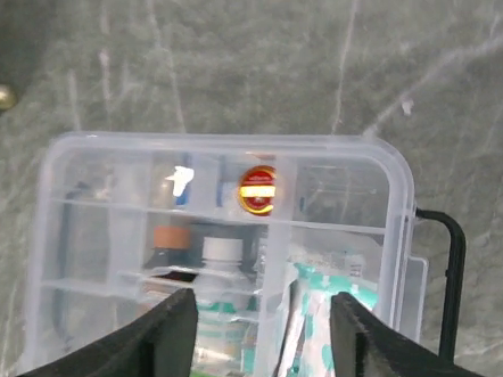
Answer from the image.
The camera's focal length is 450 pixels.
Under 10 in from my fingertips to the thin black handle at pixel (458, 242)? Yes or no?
yes
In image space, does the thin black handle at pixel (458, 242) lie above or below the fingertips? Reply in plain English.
In the picture, the thin black handle at pixel (458, 242) is above the fingertips.
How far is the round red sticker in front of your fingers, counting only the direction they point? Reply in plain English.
I'd say 3.2 in.
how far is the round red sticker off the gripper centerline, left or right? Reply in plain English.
From here, 0.4 in left.
